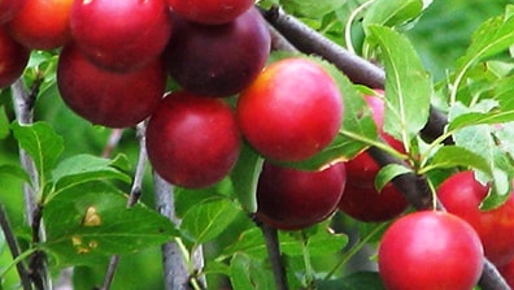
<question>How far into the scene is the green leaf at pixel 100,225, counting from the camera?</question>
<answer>It's about 0.671 metres away.</answer>
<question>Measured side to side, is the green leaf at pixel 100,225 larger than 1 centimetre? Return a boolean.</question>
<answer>true</answer>
